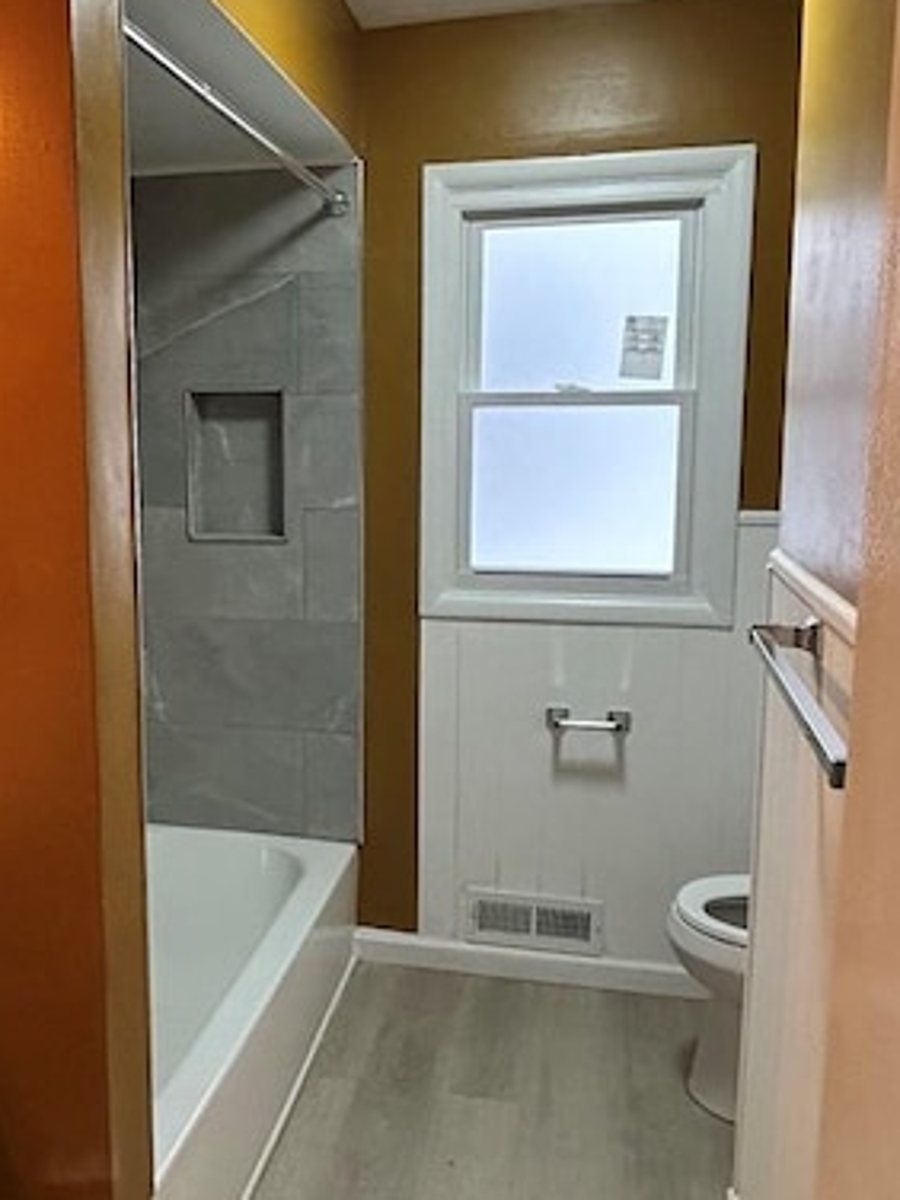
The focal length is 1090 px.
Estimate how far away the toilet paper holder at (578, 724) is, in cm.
285.1
